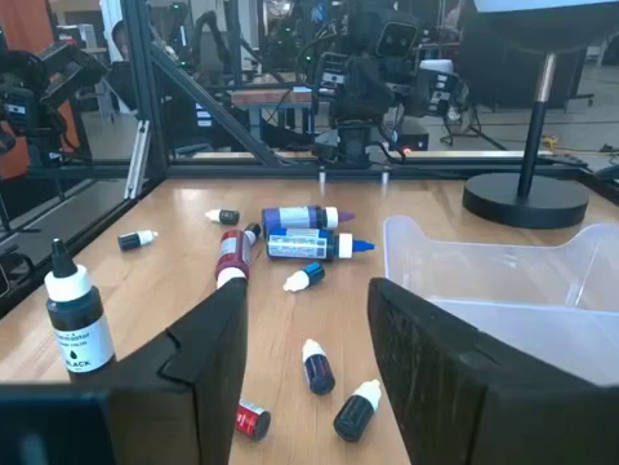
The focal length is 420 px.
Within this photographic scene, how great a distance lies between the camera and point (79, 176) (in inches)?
33.18

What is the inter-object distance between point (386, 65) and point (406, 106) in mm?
60

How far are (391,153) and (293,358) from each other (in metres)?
0.535

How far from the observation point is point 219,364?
0.068 meters

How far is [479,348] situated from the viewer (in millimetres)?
72

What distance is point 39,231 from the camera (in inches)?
114.27

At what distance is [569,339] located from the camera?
26.7 cm

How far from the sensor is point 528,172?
58.9 centimetres

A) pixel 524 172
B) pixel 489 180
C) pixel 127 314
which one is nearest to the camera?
pixel 127 314

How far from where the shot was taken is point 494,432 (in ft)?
0.203

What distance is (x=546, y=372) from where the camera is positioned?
2.57 inches

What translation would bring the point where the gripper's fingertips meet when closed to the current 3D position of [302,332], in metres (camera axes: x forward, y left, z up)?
(0.256, 0.008, -0.068)

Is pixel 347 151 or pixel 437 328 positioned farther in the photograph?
pixel 347 151

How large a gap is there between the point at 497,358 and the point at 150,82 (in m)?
0.776

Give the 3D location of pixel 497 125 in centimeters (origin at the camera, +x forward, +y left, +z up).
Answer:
(410.0, -175.9, 100.5)

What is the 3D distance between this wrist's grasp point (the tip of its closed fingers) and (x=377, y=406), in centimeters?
21.4

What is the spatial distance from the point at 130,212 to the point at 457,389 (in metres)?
0.634

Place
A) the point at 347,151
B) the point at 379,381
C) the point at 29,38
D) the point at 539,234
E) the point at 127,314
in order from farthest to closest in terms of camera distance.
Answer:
the point at 29,38, the point at 347,151, the point at 539,234, the point at 127,314, the point at 379,381

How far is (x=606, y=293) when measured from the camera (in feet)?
1.369

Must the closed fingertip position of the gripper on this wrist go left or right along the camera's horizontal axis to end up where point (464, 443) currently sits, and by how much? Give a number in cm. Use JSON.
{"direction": "right", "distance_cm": 2.4}

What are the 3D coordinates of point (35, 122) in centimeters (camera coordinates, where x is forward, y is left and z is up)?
(74.6, 51.8, 20.9)

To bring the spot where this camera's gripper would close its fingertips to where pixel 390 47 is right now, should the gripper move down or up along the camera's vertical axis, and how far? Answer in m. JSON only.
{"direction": "up", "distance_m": 0.258}

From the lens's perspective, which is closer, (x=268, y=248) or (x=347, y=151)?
(x=268, y=248)

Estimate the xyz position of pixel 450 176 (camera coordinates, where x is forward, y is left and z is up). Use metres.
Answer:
(0.738, -0.239, 0.096)

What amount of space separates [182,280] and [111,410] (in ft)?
1.403

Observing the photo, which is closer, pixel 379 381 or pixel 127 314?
pixel 379 381

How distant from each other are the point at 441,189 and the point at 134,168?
518 millimetres
